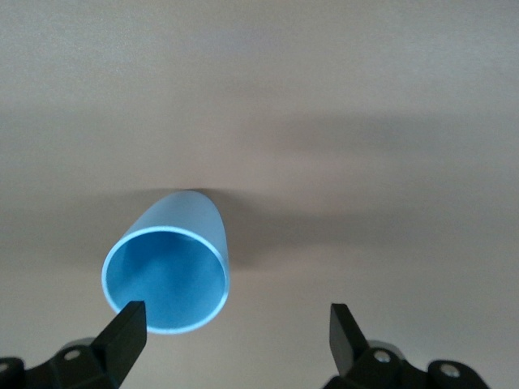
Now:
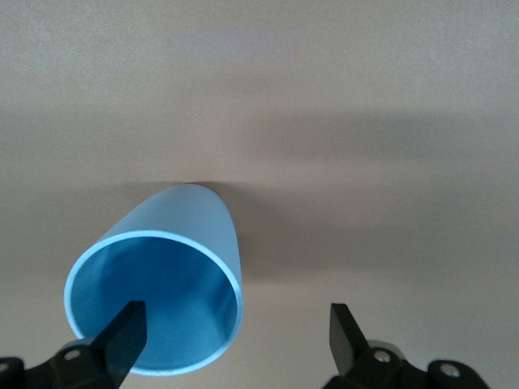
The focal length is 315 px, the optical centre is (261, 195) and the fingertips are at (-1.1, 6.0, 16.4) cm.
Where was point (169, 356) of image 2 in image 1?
[173, 319]
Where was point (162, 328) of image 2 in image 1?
[169, 302]
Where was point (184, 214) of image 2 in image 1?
[185, 214]
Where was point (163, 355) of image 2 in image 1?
[169, 319]
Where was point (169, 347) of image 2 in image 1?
[173, 313]
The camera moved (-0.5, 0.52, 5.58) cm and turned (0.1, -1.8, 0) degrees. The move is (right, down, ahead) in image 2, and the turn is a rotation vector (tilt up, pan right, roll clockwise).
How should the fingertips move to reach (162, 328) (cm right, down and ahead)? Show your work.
Match in image 1: (169, 302)
Lens distortion: small
With the camera's turn undone = (169, 302) rotated by (-0.1, 1.8, 0) degrees = (180, 302)
Shift in y = 302 - 328 = -26 px
Pixels from centre = 302 - 195 = 107 px
Depth = (focal length * move down - pixels from centre * move ahead) / shift = (315 * 0.52 - 107 * 5.58) / (-26) = (163.8 - 597.06) / (-26) = -433.26 / (-26) = 16.7 cm
Right of the camera = (x - centre x) * depth / focal length = (162 - 261) * 16.7 / 315 = -5.2 cm
Down from the camera = (y - centre y) * depth / focal length = (328 - 195) * 16.7 / 315 = 7.1 cm
From the fingertips = (right, down, depth) - fingertips = (-5.2, 7.1, 16.7) - (-1.1, 6.0, 16.4) = (-4.1, 1.1, 0.3) cm
Is that point where the fingertips would close? maybe
